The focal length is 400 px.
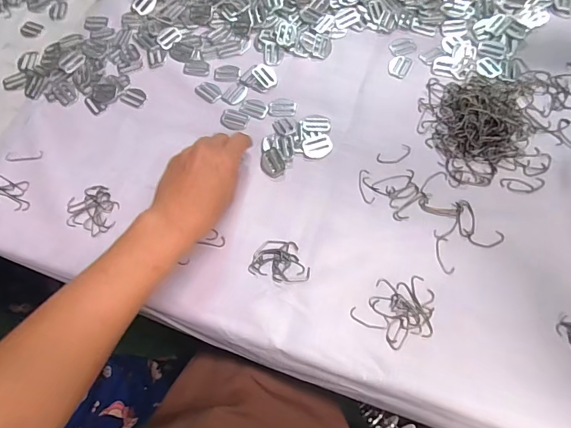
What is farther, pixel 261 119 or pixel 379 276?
pixel 261 119

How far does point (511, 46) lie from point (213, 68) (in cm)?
36.9

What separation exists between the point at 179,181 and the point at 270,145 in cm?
13.7

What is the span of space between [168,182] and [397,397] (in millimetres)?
275

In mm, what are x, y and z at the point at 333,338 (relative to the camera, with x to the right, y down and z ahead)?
(45, 115, 366)

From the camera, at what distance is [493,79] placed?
466 mm

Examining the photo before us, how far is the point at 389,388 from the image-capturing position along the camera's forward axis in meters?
0.348

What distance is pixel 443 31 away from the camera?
50.5 centimetres

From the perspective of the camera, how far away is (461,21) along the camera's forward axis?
50.5 cm

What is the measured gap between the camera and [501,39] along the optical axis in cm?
49.0

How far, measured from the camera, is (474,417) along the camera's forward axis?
341 millimetres

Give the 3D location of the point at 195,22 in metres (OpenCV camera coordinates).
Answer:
(-0.119, -0.253, 0.524)

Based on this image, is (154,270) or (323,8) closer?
(154,270)

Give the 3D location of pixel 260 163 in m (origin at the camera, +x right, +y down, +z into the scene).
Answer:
(-0.028, -0.056, 0.437)

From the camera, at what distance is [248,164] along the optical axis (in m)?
0.440

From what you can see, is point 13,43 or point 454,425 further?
point 13,43

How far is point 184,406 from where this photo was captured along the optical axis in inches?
17.06

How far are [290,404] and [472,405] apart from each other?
183 mm

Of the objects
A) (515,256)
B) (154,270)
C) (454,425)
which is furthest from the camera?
(515,256)

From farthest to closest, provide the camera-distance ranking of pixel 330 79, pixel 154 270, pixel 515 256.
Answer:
1. pixel 330 79
2. pixel 515 256
3. pixel 154 270

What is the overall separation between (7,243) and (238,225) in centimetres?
24.5

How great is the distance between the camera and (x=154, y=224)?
319 mm

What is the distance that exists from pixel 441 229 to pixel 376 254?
71 mm
